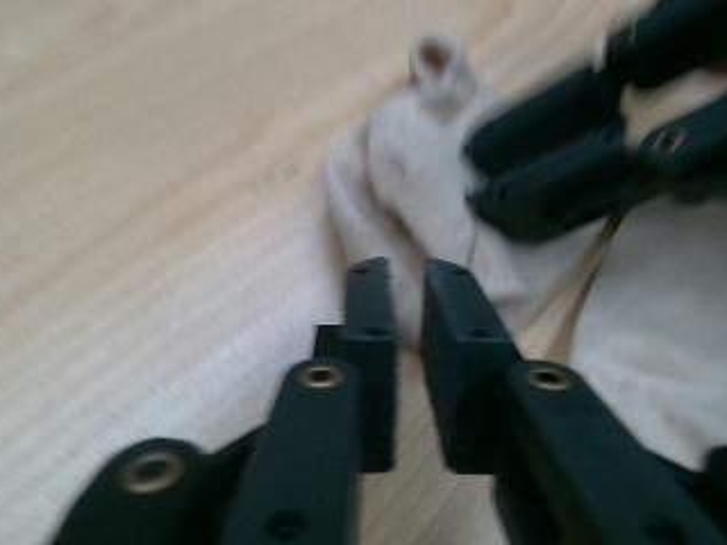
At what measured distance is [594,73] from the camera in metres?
0.12

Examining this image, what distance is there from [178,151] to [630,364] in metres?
0.14

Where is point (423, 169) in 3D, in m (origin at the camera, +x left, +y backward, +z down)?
(-0.015, -0.120, -0.025)

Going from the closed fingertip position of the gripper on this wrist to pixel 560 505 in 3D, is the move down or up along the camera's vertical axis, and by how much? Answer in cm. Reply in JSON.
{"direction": "down", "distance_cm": 1.9}

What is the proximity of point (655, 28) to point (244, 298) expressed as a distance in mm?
122

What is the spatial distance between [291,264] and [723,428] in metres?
0.10

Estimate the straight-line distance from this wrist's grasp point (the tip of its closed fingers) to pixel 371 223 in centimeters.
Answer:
2.3

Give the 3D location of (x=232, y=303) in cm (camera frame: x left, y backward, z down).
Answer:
(3.5, -13.1, 0.8)

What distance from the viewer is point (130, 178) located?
0.15 metres

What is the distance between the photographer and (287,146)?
162 mm

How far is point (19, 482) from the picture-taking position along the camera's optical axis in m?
0.11

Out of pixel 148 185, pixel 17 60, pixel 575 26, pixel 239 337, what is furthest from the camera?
pixel 575 26

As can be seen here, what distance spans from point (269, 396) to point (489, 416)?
0.06 m

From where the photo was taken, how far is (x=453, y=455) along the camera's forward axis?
7.5 centimetres

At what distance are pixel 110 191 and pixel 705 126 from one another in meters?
0.15

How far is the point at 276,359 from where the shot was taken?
124 millimetres

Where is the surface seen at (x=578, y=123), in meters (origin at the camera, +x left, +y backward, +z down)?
(-0.053, -0.123, -0.037)

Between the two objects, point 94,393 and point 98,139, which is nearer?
point 94,393

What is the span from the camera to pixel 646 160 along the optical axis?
0.10 metres

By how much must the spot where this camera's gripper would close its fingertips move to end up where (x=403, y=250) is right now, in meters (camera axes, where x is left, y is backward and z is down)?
(-0.001, -0.007, -0.012)

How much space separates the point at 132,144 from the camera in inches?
6.20

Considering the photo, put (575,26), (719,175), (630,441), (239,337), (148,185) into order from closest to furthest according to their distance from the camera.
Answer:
1. (630,441)
2. (719,175)
3. (239,337)
4. (148,185)
5. (575,26)

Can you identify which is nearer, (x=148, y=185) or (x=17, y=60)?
(x=148, y=185)

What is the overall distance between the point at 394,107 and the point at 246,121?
2.17 inches

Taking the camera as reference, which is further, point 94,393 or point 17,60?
point 17,60

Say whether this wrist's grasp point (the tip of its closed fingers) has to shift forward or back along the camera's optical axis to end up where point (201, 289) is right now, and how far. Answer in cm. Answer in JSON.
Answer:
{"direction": "forward", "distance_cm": 2.0}

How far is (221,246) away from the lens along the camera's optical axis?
0.14 meters
